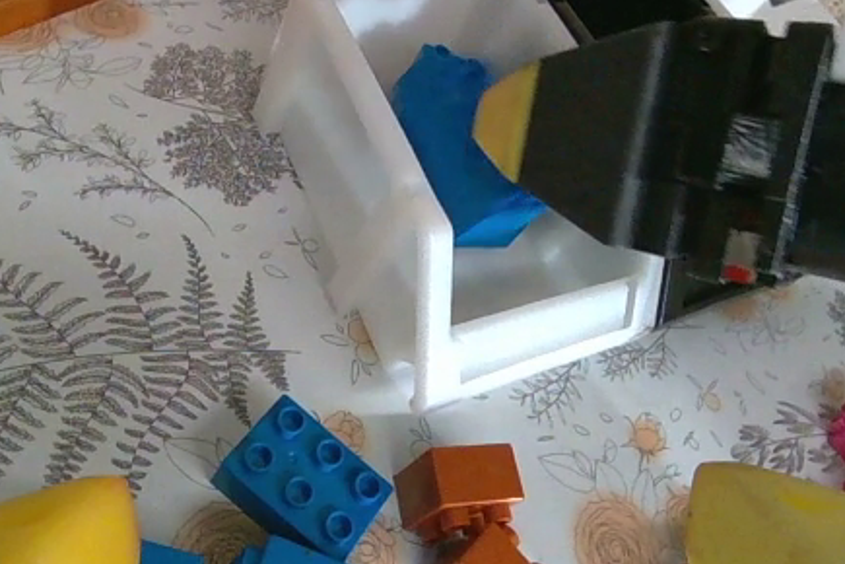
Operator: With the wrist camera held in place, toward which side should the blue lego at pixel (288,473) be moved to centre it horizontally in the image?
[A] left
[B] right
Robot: B
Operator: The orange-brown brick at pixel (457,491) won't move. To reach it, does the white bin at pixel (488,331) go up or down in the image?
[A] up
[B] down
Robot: B
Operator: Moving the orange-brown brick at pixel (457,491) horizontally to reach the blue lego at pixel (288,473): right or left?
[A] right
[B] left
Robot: B
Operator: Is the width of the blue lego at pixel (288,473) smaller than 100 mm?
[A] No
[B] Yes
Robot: B
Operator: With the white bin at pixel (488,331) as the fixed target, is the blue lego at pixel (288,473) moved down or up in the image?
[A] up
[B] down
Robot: A
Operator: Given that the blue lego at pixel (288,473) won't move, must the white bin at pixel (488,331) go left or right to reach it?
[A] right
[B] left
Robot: B
